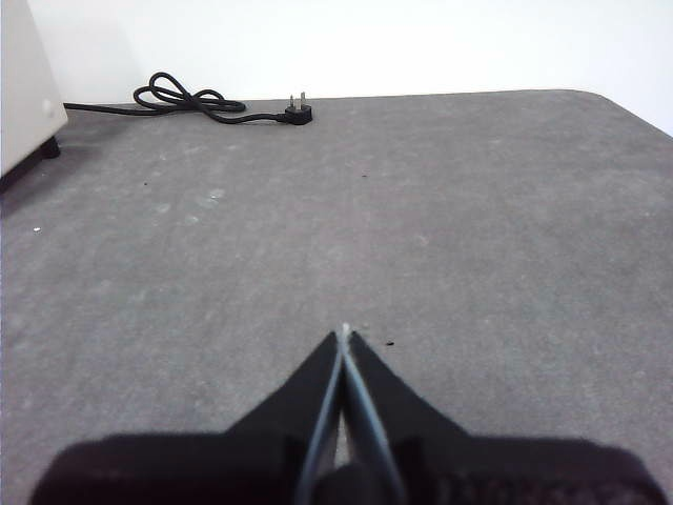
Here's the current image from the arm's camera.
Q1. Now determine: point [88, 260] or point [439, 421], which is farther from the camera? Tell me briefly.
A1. Looks like point [88, 260].

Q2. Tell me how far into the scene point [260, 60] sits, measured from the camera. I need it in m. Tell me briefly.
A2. Roughly 0.700 m.

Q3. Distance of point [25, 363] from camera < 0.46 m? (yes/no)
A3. Yes.

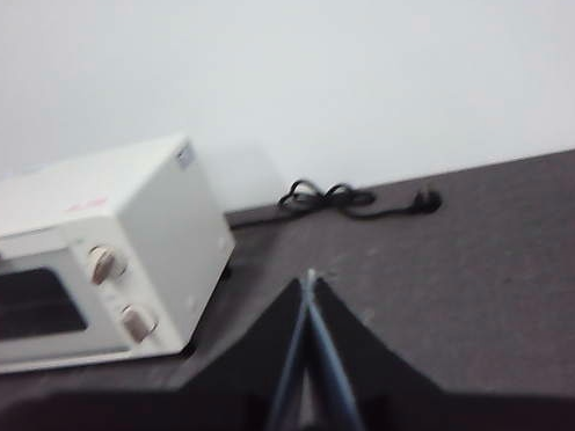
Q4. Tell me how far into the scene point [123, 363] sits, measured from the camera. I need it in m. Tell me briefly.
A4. Roughly 0.636 m.

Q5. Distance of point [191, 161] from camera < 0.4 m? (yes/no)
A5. No.

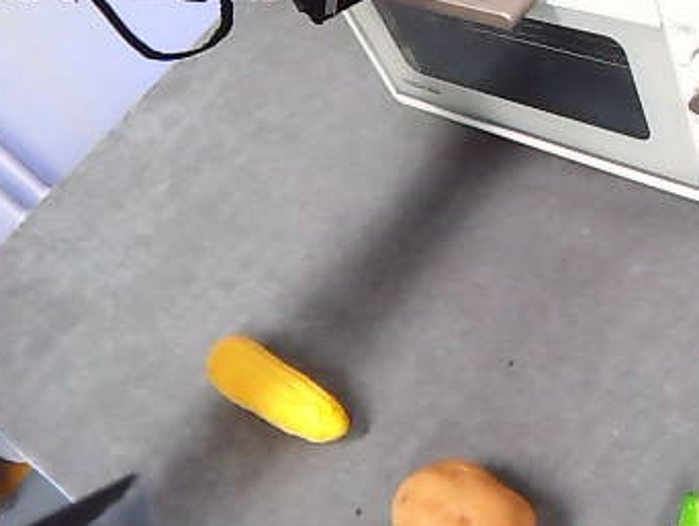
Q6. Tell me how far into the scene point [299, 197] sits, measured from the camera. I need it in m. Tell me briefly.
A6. Roughly 0.805 m.

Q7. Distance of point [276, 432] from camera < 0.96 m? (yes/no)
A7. Yes.

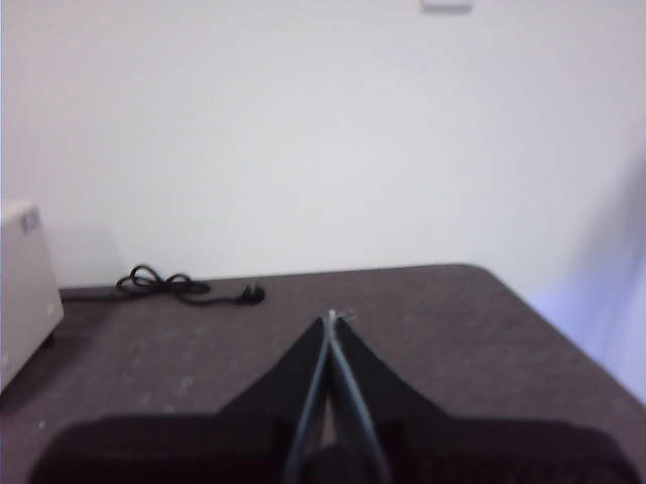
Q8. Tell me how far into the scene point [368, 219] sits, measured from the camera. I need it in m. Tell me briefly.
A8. Roughly 0.859 m.

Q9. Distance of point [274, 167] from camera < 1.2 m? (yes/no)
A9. Yes.

